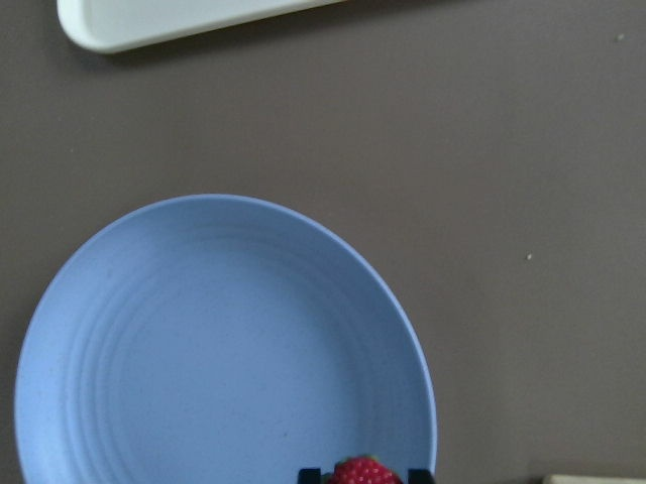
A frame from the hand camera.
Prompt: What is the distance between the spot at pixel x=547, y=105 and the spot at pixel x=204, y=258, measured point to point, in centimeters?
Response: 19.9 centimeters

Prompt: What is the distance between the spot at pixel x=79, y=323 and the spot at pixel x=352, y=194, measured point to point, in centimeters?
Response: 16.9 centimeters

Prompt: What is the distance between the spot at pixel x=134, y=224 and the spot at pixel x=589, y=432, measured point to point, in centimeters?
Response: 25.1 centimeters

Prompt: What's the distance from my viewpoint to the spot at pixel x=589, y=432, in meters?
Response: 0.224 meters

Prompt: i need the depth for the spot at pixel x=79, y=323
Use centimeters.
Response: 26.1 centimeters

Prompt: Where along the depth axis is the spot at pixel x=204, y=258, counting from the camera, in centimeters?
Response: 25.9 centimeters

